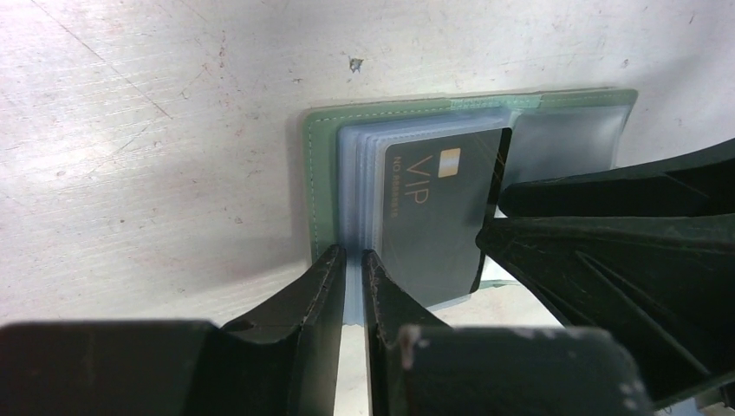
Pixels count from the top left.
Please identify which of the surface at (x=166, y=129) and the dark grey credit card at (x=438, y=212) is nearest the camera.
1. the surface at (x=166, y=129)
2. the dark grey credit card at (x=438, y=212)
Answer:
1. the surface at (x=166, y=129)
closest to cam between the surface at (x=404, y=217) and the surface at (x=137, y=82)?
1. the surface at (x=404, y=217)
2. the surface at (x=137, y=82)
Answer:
2. the surface at (x=137, y=82)
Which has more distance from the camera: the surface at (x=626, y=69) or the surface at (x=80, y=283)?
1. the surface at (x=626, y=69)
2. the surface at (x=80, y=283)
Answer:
1. the surface at (x=626, y=69)
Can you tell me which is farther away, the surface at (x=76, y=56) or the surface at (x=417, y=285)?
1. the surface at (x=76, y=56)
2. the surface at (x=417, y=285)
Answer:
2. the surface at (x=417, y=285)
